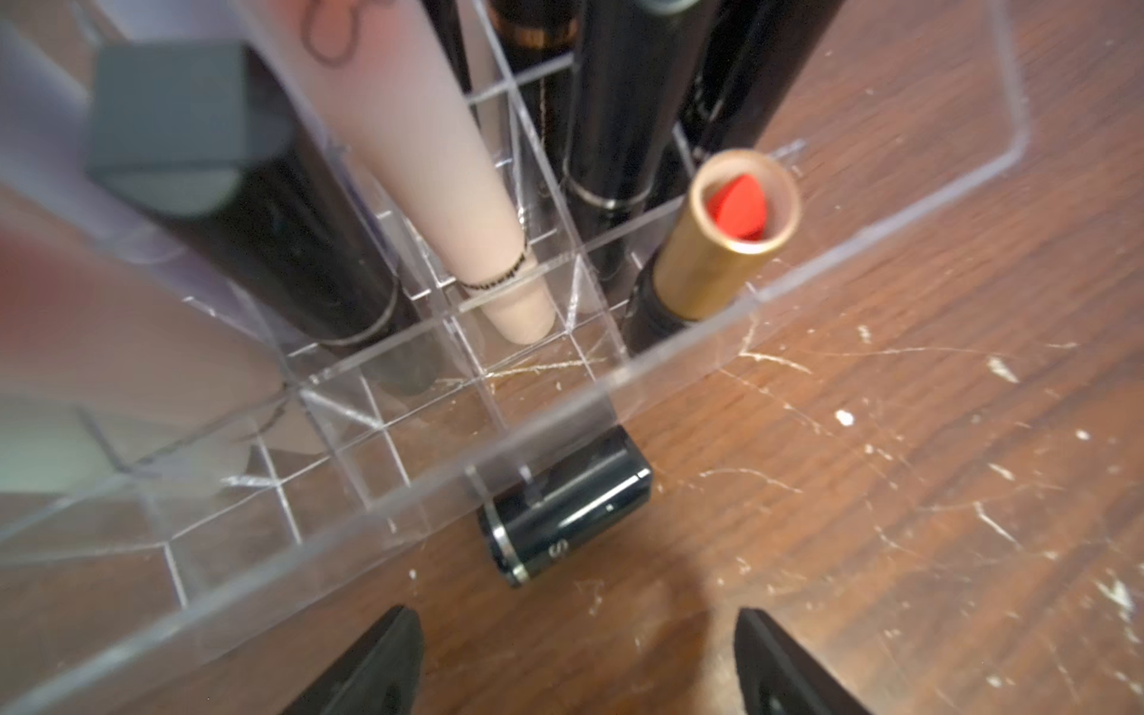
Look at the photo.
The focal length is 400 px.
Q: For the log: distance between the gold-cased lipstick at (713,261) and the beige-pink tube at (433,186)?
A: 4.8 centimetres
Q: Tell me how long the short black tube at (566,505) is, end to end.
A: 4.2 centimetres
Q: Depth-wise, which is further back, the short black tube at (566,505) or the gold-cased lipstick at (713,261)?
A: the short black tube
